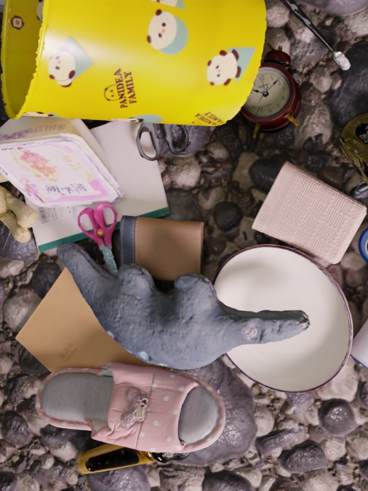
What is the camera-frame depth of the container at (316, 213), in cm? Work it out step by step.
Edges: (267, 194), (352, 239)
Actual size across the view ≈ 11.9 cm
Apparent size = √((352 - 267)² + (239 - 194)²) = 96 px
Focal length ≈ 630 px
Depth = focal length × actual size / apparent size = 630 × 11.9 / 96 = 78.1 cm
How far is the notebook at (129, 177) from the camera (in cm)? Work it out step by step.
Edges: (32, 227), (164, 188)
Actual size across the view ≈ 19.6 cm
Apparent size = √((164 - 32)² + (227 - 188)²) = 138 px
Depth = focal length × actual size / apparent size = 630 × 19.6 / 138 = 89.5 cm
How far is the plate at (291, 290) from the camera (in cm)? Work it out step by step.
Edges: (283, 245), (283, 392)
Actual size across the view ≈ 18.3 cm
Apparent size = 392 - 245 = 147 px
Depth = focal length × actual size / apparent size = 630 × 18.3 / 147 = 78.4 cm
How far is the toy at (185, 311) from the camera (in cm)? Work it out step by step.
Edges: (58, 257), (309, 319)
Actual size across the view ≈ 33.2 cm
Apparent size = √((309 - 58)² + (319 - 257)²) = 259 px
Depth = focal length × actual size / apparent size = 630 × 33.2 / 259 = 80.8 cm
